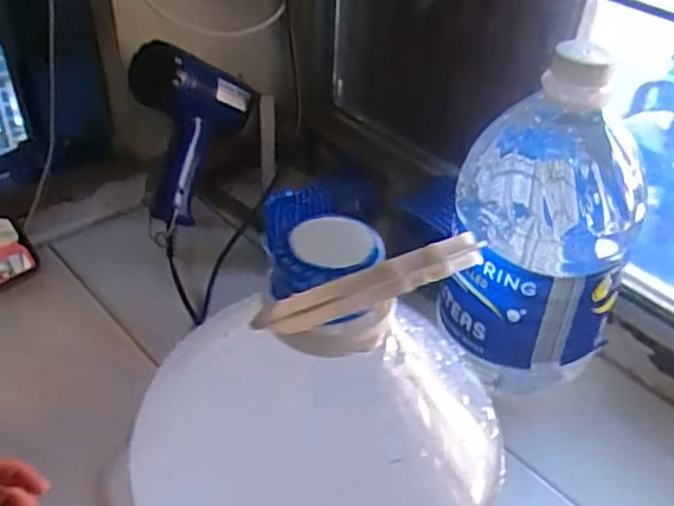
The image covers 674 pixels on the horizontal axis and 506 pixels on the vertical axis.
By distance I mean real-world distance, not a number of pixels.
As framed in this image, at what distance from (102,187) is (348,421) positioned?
67.0cm

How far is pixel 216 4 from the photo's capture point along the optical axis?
76.2cm

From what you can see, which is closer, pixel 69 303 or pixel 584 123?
pixel 584 123

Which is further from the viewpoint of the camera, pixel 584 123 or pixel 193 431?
pixel 584 123

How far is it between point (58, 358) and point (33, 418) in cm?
7.1

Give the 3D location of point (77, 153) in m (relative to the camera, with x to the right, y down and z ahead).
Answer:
(-0.365, -0.140, 0.963)

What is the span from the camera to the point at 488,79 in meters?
1.061

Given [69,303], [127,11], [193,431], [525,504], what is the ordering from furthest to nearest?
[69,303], [127,11], [525,504], [193,431]

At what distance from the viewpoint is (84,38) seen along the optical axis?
71.3 cm

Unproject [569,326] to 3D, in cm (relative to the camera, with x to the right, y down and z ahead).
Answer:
(21.3, 6.7, 61.5)

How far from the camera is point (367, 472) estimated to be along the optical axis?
24.6cm

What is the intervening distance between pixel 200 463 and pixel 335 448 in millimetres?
56

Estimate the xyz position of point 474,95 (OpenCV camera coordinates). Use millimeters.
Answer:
(227, -260, 1113)

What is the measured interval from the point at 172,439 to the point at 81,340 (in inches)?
19.70

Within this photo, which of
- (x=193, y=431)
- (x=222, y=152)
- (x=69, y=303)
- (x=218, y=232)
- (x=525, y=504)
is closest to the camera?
(x=193, y=431)

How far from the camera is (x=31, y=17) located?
2.364ft

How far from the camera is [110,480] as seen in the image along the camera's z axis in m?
0.609

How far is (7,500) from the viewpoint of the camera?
0.444 meters

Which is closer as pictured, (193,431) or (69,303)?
(193,431)

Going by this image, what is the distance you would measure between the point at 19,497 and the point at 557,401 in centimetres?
50.1

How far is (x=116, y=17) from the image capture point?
687 millimetres

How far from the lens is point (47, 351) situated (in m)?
0.727

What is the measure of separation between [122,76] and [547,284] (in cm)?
47.0
